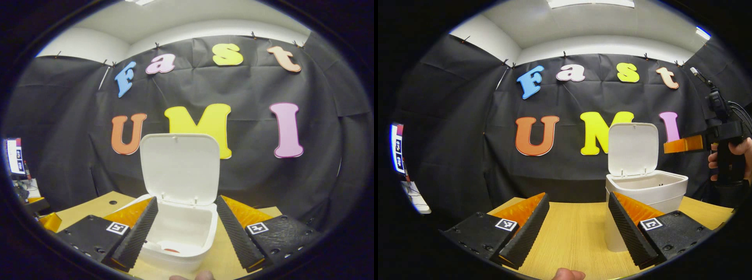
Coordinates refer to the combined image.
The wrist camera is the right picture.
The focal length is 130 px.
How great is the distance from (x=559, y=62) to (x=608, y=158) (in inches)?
38.13

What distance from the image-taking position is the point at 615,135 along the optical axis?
38.1 centimetres

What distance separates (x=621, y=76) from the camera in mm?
759

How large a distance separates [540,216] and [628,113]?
2.638 feet

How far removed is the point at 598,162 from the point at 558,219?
0.428 metres

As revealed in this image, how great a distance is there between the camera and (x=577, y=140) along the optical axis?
0.744m

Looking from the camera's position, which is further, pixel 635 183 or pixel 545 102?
pixel 545 102

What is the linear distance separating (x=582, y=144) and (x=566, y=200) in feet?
1.320

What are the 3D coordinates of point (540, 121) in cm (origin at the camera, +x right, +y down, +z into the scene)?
(-16.3, -13.5, 80.6)

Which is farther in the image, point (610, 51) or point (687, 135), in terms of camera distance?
point (610, 51)

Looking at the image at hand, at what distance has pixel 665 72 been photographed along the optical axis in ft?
2.088

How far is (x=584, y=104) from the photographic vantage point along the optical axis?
2.556 feet

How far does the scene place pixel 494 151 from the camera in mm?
743

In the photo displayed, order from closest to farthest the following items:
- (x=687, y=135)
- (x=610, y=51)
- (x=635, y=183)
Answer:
1. (x=635, y=183)
2. (x=687, y=135)
3. (x=610, y=51)

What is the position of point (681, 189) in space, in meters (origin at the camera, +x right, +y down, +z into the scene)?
(0.239, 0.119, 0.152)

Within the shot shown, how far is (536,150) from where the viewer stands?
2.487 ft

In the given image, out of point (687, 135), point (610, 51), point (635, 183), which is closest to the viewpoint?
point (635, 183)

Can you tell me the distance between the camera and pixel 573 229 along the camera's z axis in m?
0.373

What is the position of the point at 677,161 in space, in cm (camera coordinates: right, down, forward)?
(74.2, 16.7, 56.5)

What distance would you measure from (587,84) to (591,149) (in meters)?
0.521

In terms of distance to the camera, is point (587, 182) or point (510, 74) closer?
point (587, 182)

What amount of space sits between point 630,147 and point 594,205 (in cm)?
45.3

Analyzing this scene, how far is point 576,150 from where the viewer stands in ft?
2.407
